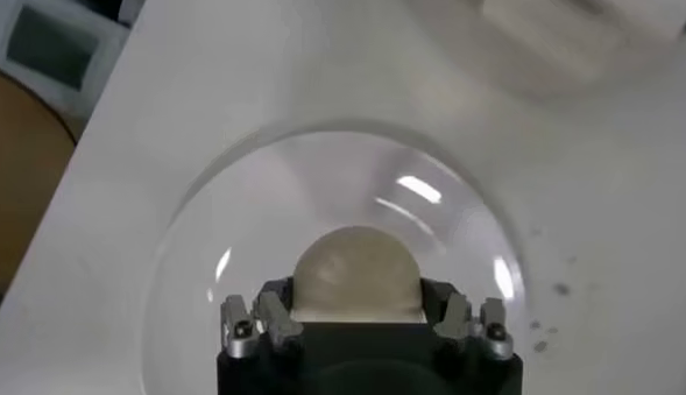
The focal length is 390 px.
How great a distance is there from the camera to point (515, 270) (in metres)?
0.333

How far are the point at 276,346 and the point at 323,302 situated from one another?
0.078 metres

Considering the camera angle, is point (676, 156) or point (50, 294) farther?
point (676, 156)

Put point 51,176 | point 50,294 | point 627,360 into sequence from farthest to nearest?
point 51,176 > point 627,360 > point 50,294

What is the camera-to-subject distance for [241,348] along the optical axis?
14.1 centimetres

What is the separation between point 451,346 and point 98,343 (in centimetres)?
29.5

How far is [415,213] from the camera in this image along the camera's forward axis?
1.093ft

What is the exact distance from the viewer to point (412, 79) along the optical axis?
350mm

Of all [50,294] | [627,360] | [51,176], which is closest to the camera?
[50,294]

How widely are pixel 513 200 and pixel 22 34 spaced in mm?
1014

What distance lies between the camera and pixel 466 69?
1.167 ft

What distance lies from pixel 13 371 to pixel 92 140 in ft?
0.636

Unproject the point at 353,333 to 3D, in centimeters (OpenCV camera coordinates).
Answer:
(0.4, 5.6, 15.9)

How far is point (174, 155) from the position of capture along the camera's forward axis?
32.5 cm

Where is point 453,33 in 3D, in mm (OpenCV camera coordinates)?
(102, -151, 357)

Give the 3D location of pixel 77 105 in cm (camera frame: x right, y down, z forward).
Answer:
(-58.2, -20.1, 83.2)

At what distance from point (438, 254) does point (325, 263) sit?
14.4cm

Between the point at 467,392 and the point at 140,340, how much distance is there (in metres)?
0.269

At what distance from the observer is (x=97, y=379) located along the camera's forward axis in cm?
30.8

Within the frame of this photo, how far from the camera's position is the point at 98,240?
315 millimetres

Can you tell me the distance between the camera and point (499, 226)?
0.331m

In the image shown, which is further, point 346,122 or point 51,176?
point 51,176

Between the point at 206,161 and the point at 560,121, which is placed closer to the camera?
the point at 206,161
